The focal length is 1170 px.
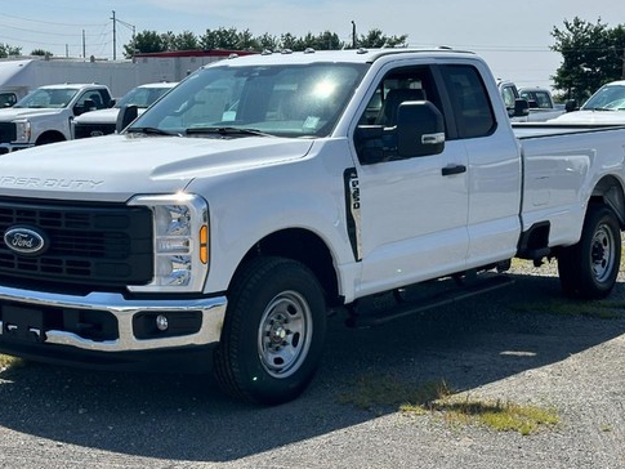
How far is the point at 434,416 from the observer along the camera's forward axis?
6.63 m

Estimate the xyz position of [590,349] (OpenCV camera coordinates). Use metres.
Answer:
(2.01, 0.83, 8.52)

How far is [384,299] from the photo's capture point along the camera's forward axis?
10.2 metres

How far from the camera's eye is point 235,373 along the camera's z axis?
6521 mm

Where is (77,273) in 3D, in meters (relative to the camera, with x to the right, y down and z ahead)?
(-1.29, 0.22, 6.43)

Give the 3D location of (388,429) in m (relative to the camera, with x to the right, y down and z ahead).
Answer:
(0.41, 1.06, 6.40)

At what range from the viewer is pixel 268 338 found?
22.4 feet

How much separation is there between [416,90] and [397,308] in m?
1.57

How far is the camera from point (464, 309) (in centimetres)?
1000

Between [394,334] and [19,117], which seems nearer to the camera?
[394,334]

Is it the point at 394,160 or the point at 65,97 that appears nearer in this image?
the point at 394,160

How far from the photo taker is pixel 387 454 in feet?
19.7

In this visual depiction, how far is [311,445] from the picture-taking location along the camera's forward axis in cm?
614

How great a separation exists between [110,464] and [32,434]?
0.70 metres

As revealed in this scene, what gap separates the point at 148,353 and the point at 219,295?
0.49 meters

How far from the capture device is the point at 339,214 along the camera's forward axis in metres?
7.15

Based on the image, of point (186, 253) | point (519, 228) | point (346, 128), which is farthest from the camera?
point (519, 228)

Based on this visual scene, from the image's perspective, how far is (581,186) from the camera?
986 cm

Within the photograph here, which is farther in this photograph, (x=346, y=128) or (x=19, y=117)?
(x=19, y=117)

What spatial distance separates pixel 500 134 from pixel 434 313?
5.89 feet

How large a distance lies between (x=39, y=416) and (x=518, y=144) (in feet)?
13.9

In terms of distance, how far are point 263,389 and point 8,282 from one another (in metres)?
1.60

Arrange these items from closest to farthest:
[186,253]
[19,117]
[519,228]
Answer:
[186,253]
[519,228]
[19,117]
